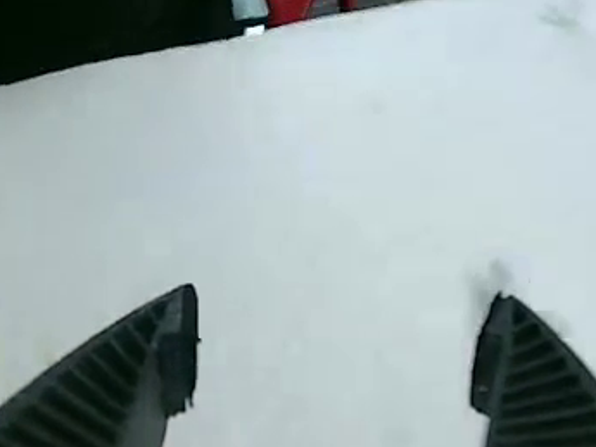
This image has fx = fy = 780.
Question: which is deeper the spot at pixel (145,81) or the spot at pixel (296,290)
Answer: The spot at pixel (145,81).

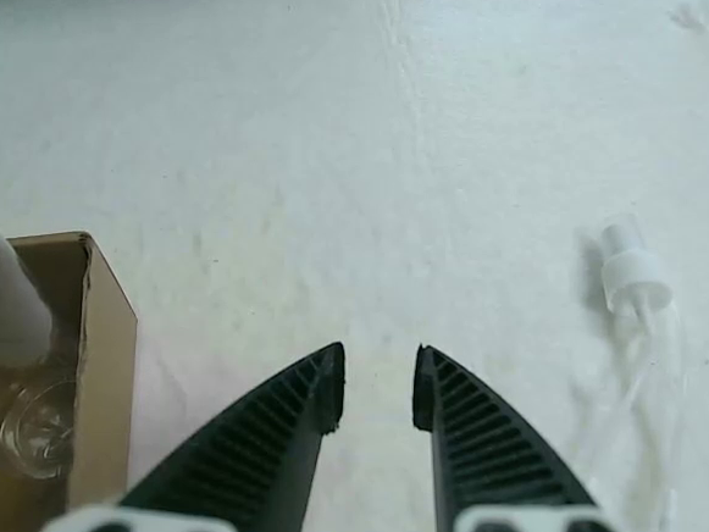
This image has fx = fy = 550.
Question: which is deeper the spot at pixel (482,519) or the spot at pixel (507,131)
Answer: The spot at pixel (507,131).

